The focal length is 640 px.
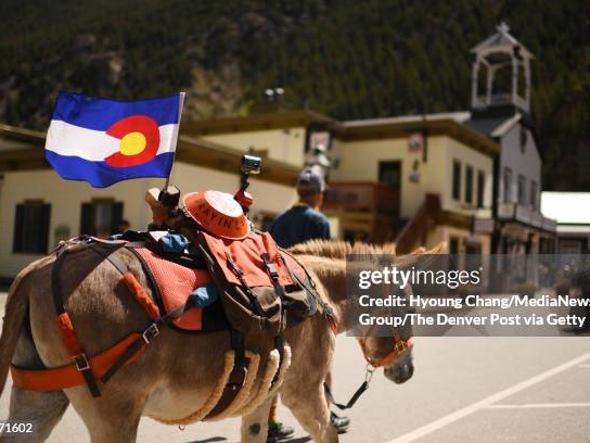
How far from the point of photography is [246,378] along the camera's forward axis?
352 centimetres

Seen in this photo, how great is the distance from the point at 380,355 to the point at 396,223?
2461cm

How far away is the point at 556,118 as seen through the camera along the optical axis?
2937 inches

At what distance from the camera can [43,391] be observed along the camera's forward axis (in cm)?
311

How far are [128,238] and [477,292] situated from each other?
5523mm

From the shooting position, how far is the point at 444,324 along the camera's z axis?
25.8 feet

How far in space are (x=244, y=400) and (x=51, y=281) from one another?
4.06 ft

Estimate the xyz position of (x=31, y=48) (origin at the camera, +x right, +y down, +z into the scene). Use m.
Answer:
(-27.28, -17.94, 66.20)

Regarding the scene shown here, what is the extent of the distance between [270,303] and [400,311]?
147 cm

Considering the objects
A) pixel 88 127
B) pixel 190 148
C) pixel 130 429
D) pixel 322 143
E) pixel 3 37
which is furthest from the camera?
pixel 3 37

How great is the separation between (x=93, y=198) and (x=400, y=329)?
56.9ft

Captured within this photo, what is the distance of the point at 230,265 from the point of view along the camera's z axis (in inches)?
140

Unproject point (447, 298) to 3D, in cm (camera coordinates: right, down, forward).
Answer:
(163, 82, 689)

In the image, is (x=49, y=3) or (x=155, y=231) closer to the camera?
(x=155, y=231)

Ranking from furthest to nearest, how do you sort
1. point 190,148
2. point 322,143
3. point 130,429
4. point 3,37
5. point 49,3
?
1. point 49,3
2. point 3,37
3. point 322,143
4. point 190,148
5. point 130,429

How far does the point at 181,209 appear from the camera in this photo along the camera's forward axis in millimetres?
3767

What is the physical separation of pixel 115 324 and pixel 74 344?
0.21 meters

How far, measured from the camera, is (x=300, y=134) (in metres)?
29.6

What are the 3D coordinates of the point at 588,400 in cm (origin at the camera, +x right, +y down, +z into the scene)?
(345, 210, 759)

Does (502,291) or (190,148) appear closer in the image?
(502,291)

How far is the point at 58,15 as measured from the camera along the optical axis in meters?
79.4

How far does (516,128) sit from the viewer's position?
38.0 metres
